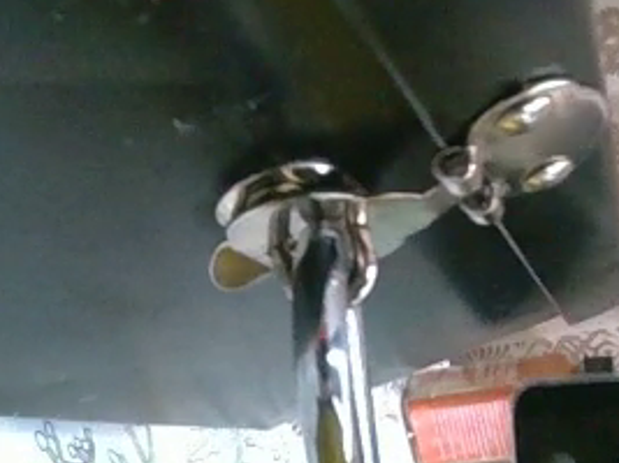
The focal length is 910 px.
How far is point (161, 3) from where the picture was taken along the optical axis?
0.06m

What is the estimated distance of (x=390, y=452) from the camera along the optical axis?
1.389 ft

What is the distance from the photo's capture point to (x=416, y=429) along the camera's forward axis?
45.2 centimetres

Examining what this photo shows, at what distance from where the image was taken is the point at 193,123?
0.08m

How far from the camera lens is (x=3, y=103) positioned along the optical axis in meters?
0.07

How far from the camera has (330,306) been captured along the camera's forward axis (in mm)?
79

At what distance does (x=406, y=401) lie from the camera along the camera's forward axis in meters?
0.46

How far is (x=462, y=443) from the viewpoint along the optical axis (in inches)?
17.58

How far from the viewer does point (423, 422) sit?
450mm
